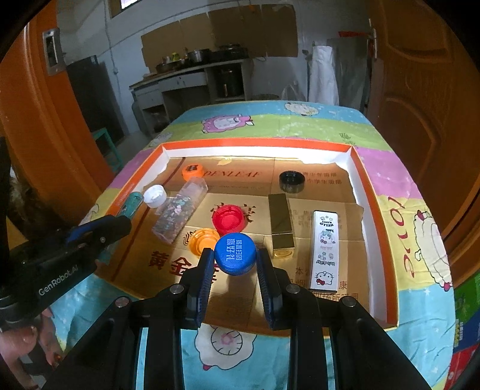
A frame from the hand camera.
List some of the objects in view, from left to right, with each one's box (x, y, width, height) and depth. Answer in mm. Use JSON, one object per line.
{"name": "shallow cardboard box", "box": [100, 138, 298, 189], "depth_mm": 113}
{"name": "shallow cardboard box", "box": [111, 158, 257, 177], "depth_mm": 170}
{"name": "white bottle cap", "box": [143, 185, 24, 23], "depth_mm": 216}
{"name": "clear plastic bottle", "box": [152, 177, 56, 67], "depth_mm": 182}
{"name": "orange bottle cap", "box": [182, 164, 22, 17], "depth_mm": 243}
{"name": "metal cooking pot", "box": [187, 49, 24, 15], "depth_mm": 1255}
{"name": "orange bottle cap", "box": [189, 228, 31, 28], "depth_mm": 172}
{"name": "red bottle cap", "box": [212, 205, 35, 31], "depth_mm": 187}
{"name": "black bottle cap", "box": [279, 171, 26, 23], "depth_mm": 200}
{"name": "white Hello Kitty box", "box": [309, 210, 30, 83], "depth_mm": 129}

